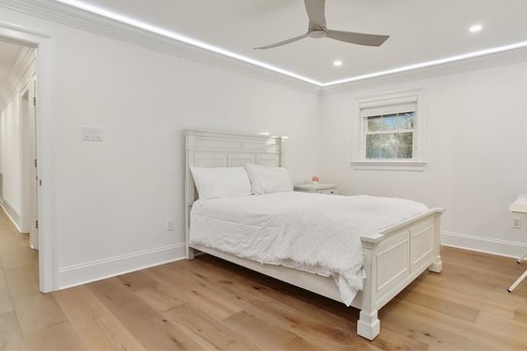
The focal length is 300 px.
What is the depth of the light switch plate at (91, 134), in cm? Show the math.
Endpoints: (81, 133), (103, 135)
Real span ≈ 20.0 cm
Span in the image = √((103 − 81)² + (135 − 133)²) = 22 px
Distance from the camera = focal length × real span ÷ span in the image = 300 × 20.0 ÷ 22 = 272.7 cm
